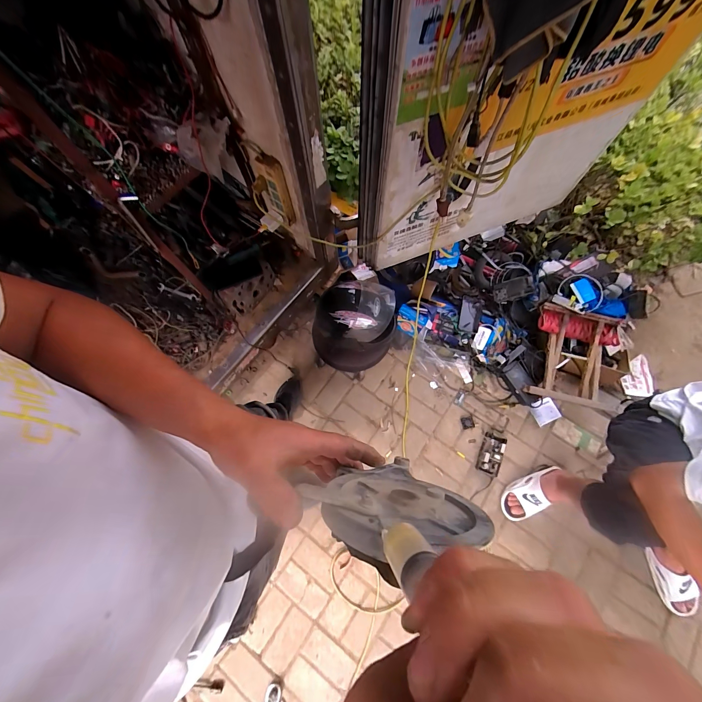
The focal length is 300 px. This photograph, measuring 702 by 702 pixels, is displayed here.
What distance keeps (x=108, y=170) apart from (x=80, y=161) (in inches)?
7.98

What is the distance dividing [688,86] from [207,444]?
6.496ft

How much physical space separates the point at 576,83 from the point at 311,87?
600 millimetres

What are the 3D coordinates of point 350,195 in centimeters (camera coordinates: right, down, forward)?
(-0.2, -63.8, 124.5)

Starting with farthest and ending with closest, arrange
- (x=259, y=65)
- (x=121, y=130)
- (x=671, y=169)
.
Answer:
(x=671, y=169)
(x=121, y=130)
(x=259, y=65)

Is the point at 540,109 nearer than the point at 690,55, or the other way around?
the point at 540,109

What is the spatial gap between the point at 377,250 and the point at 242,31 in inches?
23.67

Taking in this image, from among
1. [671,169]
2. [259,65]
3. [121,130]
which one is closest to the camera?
[259,65]

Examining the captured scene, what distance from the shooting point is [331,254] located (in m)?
1.207

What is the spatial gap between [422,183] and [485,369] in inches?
32.97

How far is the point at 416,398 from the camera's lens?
1328 millimetres

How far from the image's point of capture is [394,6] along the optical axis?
35.3 cm

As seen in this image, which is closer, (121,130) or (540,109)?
(540,109)

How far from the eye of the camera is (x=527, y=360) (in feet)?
4.105

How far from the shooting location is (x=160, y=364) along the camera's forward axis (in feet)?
0.919

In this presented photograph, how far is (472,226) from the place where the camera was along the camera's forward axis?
109.9 cm

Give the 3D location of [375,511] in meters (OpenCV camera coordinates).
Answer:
(0.016, 0.110, 0.206)

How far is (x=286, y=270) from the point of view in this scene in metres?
1.183

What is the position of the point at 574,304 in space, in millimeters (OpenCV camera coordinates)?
(873, -182, 1184)

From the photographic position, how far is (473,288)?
4.270 ft

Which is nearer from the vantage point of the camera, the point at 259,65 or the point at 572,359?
the point at 259,65

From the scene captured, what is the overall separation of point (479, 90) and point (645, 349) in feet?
4.745

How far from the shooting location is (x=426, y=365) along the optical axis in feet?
4.448
